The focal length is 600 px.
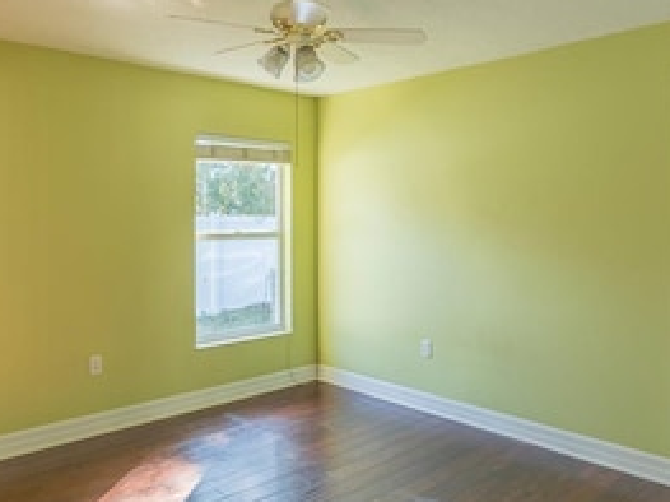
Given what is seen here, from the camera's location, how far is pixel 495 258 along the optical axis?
4066 millimetres

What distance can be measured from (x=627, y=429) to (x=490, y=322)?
3.30ft

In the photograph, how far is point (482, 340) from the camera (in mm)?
4171

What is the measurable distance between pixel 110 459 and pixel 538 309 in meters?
2.74

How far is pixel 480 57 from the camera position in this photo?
3885 millimetres

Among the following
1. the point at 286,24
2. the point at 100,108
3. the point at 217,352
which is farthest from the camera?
the point at 217,352

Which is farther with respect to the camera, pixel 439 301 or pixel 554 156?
pixel 439 301

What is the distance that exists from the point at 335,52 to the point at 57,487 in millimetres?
2642

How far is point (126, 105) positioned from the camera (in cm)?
398

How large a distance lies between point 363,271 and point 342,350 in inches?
28.4

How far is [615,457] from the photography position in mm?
3551

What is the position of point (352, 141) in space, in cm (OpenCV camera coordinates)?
(13, -92, 491)

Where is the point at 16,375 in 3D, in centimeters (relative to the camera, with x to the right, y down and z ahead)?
(-192, 73, 359)

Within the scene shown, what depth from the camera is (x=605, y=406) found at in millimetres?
3590

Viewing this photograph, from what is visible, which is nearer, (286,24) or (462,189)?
(286,24)

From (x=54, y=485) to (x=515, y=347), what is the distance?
2.83 meters

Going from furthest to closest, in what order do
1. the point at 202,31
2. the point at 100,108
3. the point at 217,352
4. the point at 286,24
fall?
1. the point at 217,352
2. the point at 100,108
3. the point at 202,31
4. the point at 286,24

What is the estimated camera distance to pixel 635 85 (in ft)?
11.0

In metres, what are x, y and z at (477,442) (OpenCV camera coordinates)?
(0.89, 1.19, 3.94)

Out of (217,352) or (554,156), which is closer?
(554,156)

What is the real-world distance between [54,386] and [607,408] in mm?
3314

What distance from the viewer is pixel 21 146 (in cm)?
354

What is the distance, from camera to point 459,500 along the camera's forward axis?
3139 mm
